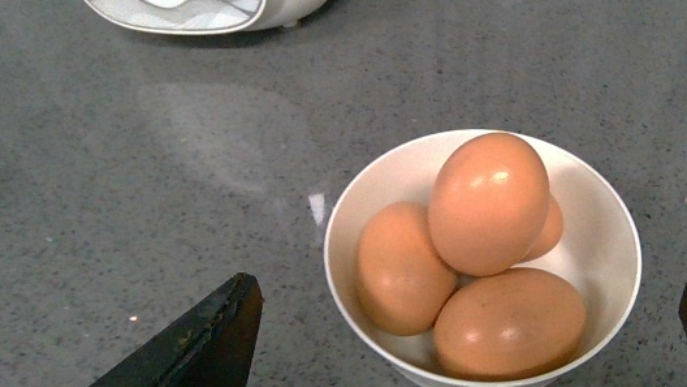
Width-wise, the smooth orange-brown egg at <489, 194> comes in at 0.039 metres.
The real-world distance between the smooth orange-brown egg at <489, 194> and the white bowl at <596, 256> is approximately 0.073 metres.
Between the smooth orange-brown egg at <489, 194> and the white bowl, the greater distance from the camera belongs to the white bowl.
